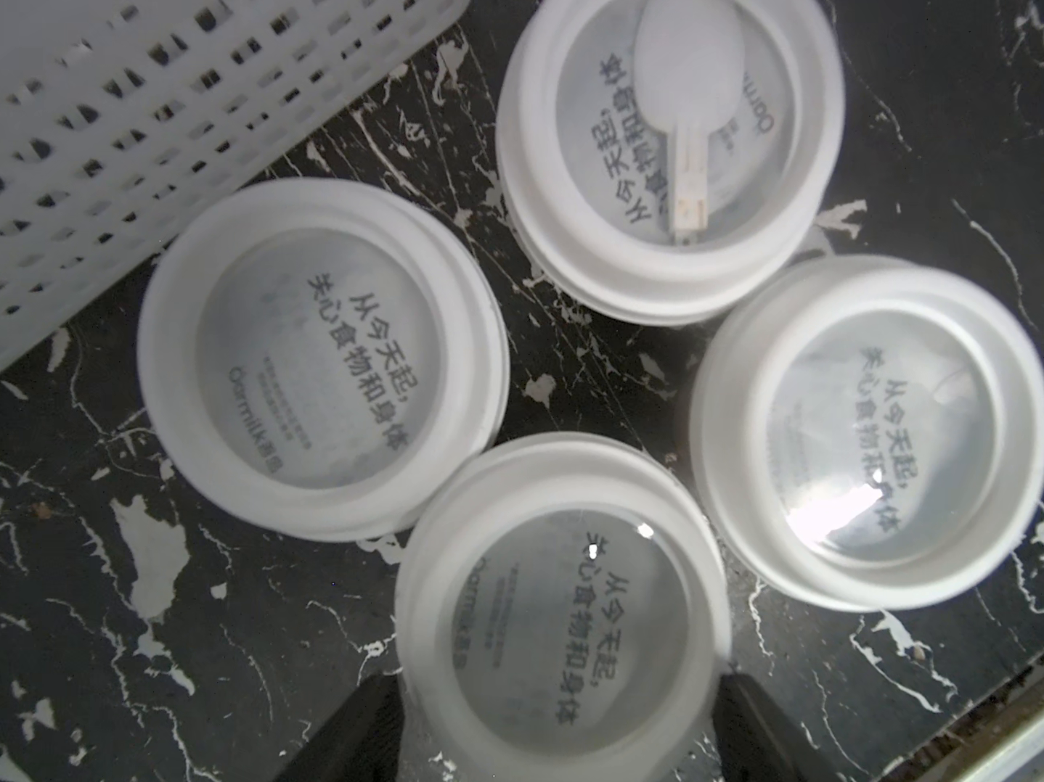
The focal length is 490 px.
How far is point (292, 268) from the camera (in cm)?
10.6
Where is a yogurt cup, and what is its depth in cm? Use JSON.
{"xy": [322, 342], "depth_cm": 10.6}
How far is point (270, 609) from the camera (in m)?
0.170
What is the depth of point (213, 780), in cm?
17.2
